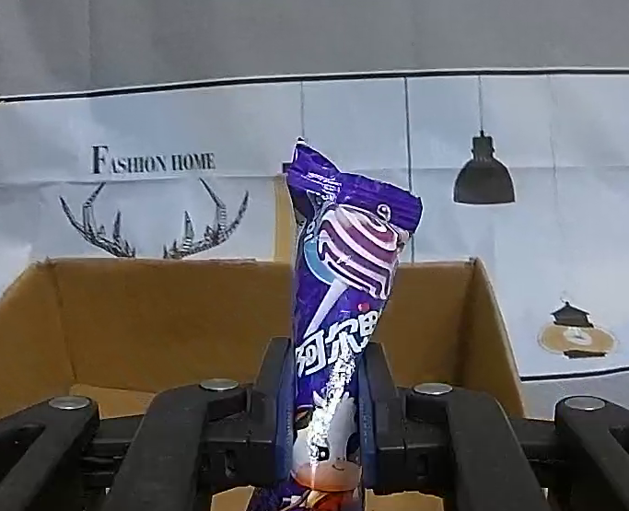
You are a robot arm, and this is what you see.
whats closer to the camera the surface at column 548, row 191 or the surface at column 463, row 348
=> The surface at column 463, row 348.
I want to know how far the purple snack packet @ column 349, row 261 is from the surface at column 587, row 87. Give it in inches.
=> 21.3 inches.
Compute the depth of the surface at column 610, row 365 in camera coordinates. Give it in inches.
=> 19.3 inches.
Is the surface at column 484, row 451 located more distant from the camera compared to the open cardboard box @ column 114, row 316? (Y/N)
=> N.
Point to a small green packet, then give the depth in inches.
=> I can't find the small green packet in this picture.
